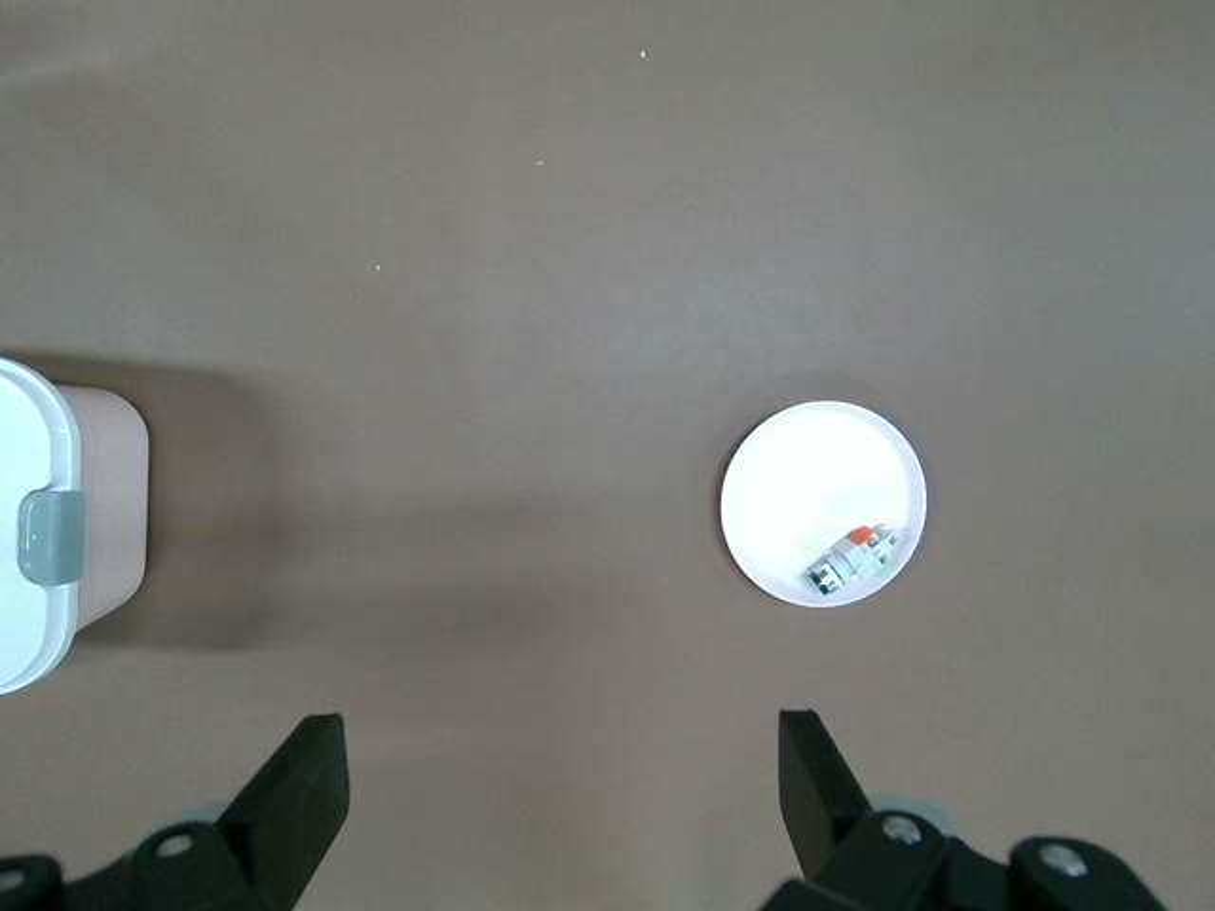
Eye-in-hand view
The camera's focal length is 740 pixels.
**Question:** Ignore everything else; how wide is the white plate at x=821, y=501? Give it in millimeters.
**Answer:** 184

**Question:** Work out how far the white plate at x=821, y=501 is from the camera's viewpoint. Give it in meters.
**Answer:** 0.661

